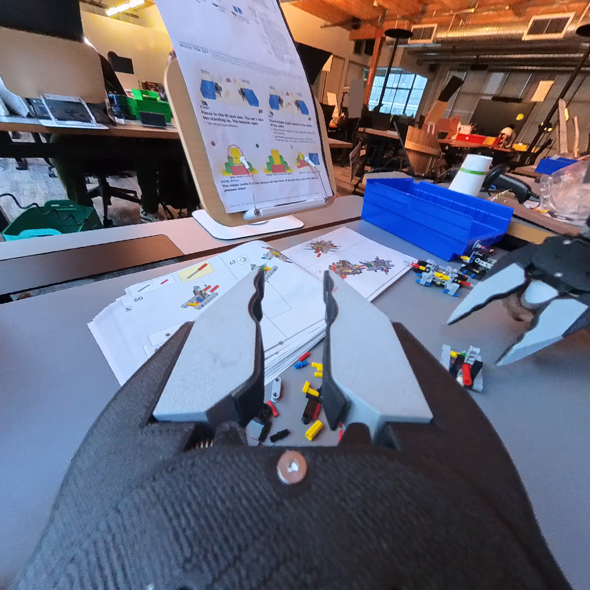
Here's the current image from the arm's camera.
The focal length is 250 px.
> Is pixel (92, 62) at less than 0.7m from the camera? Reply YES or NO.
NO
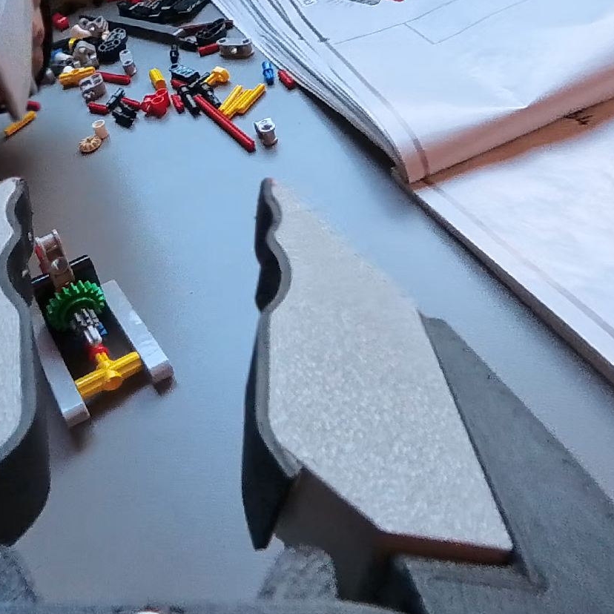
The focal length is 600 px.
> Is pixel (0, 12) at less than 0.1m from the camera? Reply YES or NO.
NO
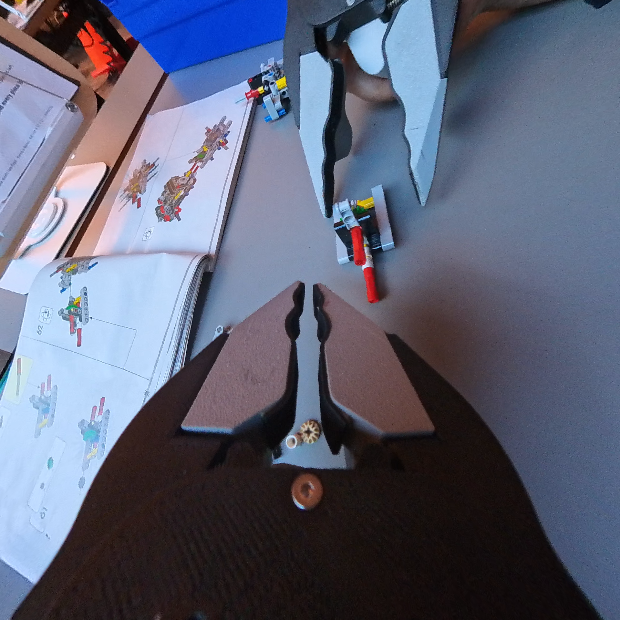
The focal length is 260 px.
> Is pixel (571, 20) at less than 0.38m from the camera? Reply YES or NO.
YES
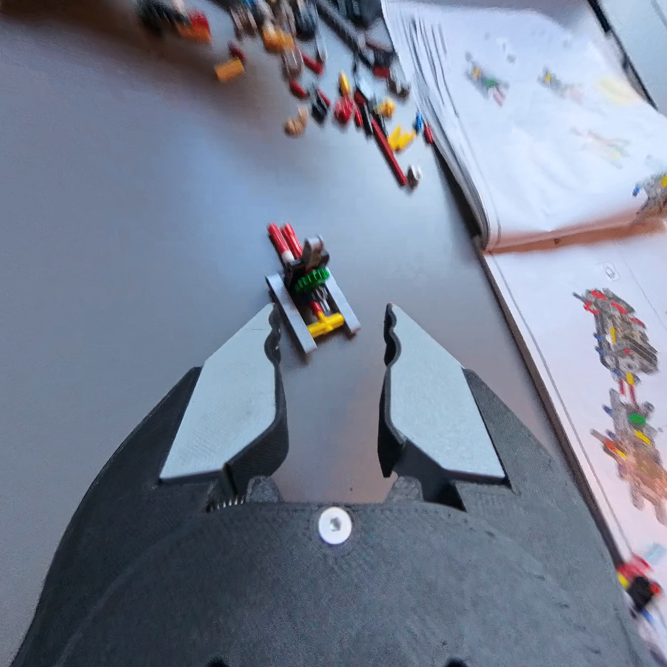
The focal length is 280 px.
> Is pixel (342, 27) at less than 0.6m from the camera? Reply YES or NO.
YES
